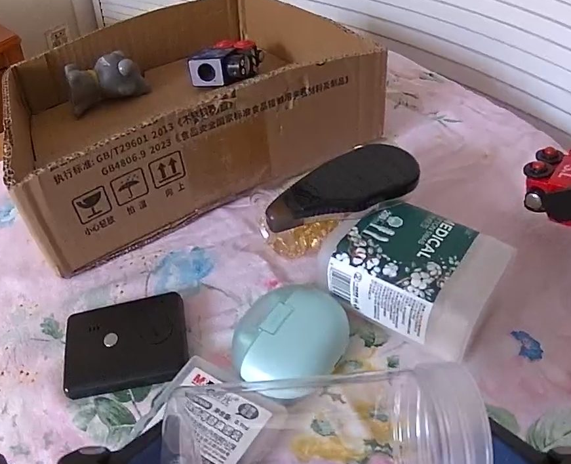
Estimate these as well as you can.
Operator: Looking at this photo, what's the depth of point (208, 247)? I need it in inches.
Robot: It's about 11.4 inches away.
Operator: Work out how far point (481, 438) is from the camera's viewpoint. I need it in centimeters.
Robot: Depth: 11.2 centimeters.
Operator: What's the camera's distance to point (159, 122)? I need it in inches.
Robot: 10.1 inches.
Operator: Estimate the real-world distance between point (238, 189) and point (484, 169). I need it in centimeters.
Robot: Looks like 17.4 centimeters.
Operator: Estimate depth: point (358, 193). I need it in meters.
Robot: The depth is 0.236 meters.
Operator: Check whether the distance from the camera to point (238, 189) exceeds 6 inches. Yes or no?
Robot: Yes.
